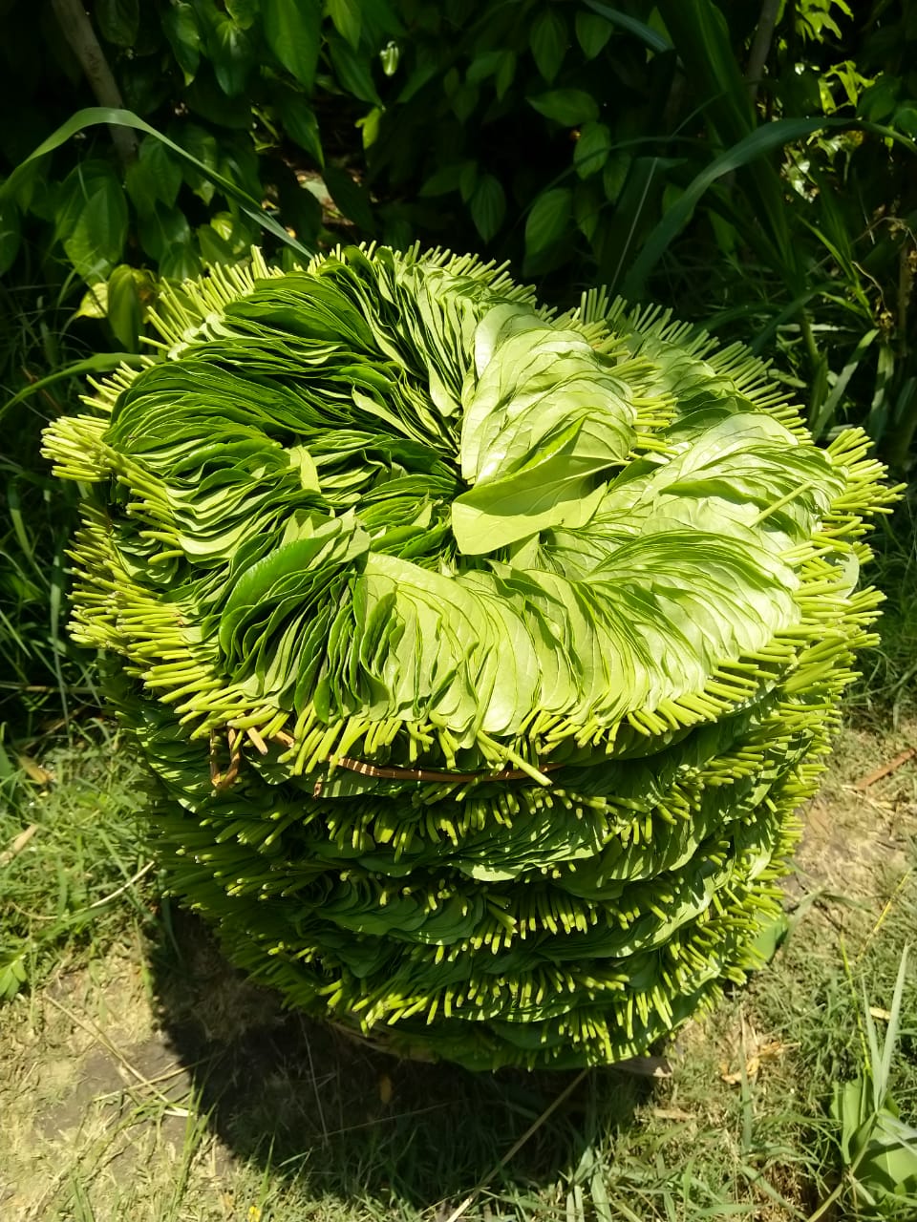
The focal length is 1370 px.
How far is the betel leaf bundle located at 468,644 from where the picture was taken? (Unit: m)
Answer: 0.662 meters or so.
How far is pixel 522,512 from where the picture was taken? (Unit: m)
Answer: 0.727 meters or so.
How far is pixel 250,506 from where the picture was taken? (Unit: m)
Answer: 0.710 meters or so.
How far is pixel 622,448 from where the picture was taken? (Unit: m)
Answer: 0.748 meters or so.
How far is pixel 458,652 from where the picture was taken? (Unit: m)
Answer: 0.662 meters or so.
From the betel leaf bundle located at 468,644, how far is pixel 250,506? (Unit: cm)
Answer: It comes to 14.2 centimeters.
